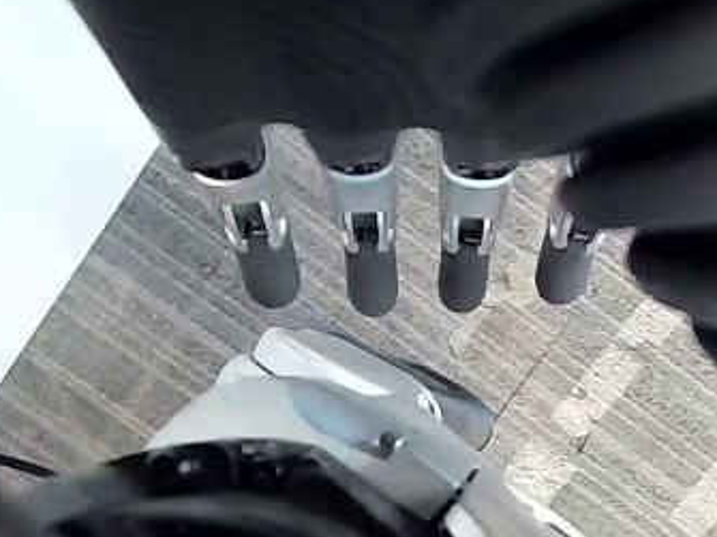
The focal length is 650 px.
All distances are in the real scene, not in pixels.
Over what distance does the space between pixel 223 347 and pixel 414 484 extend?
0.63 m

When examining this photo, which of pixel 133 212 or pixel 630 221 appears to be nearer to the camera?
pixel 630 221

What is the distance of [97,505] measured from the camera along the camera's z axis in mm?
86

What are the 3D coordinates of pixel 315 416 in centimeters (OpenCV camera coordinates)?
(-0.9, 3.2, 14.0)

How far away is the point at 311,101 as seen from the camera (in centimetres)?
8.7

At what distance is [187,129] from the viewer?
0.332 feet

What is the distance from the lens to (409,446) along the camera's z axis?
0.12 m

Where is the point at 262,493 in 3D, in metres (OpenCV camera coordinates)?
(-0.014, 0.033, 0.097)

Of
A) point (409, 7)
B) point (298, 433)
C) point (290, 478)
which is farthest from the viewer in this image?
point (298, 433)

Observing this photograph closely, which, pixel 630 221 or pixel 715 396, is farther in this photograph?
pixel 715 396

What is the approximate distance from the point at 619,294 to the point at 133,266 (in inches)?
19.95

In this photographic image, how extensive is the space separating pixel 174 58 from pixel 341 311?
611 mm

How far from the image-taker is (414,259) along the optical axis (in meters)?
0.66

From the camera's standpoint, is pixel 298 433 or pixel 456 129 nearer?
pixel 456 129

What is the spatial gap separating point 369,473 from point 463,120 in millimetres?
62

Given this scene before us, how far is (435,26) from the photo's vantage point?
6.7cm

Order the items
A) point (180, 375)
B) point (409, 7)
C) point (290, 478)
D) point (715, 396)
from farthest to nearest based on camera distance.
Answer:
point (180, 375), point (715, 396), point (290, 478), point (409, 7)

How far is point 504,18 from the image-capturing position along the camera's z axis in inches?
2.41

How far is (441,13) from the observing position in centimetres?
6.5

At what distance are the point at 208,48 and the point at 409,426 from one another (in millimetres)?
95

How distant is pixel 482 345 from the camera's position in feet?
2.16

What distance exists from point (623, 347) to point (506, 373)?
0.12 metres

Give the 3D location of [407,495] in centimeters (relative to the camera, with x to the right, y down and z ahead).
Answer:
(0.8, 3.8, 10.5)
